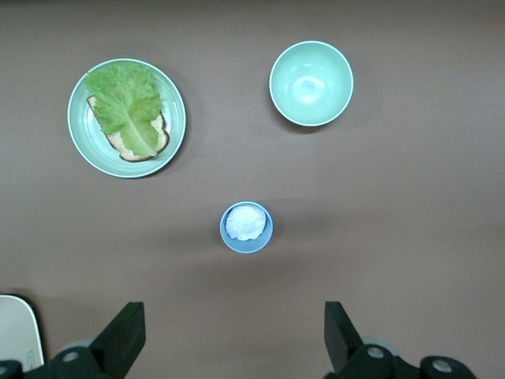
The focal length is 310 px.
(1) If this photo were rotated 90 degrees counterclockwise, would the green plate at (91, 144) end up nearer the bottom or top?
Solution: bottom
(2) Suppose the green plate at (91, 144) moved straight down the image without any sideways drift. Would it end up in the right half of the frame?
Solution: no
